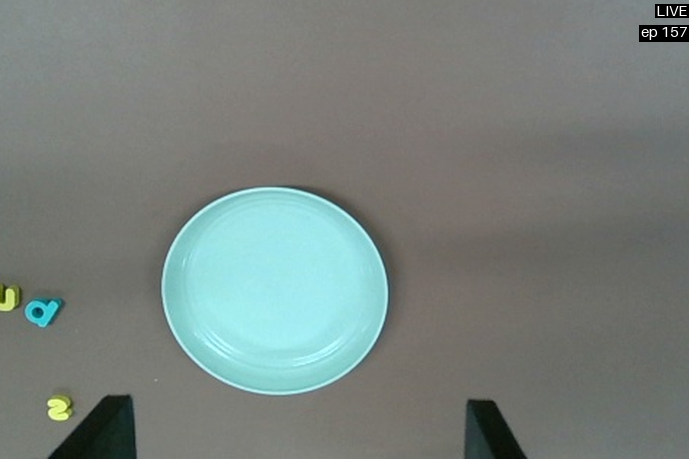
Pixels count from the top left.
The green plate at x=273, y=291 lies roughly 35.5 centimeters from the fingertips.
